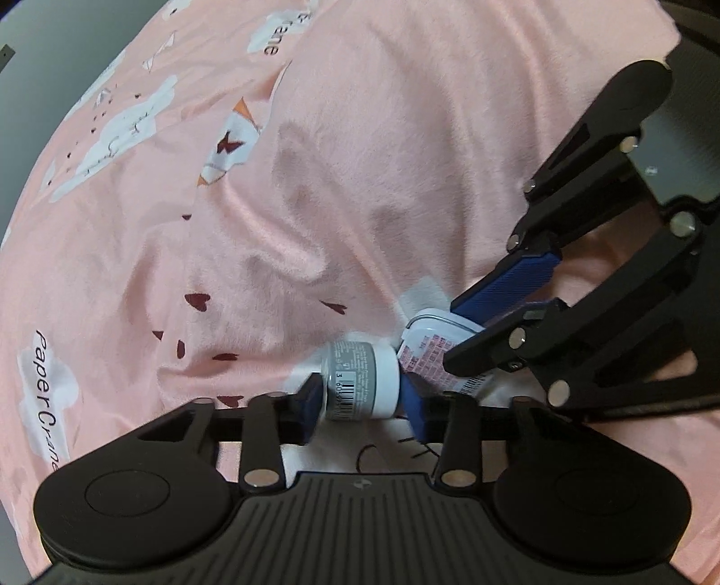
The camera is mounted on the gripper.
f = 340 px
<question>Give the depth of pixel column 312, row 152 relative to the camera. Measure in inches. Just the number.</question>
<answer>5</answer>
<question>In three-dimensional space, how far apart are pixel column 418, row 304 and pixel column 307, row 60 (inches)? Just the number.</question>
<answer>5</answer>
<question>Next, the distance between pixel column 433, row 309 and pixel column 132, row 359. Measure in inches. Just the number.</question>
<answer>9</answer>
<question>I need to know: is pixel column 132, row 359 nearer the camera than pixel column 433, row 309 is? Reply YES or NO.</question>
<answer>NO</answer>
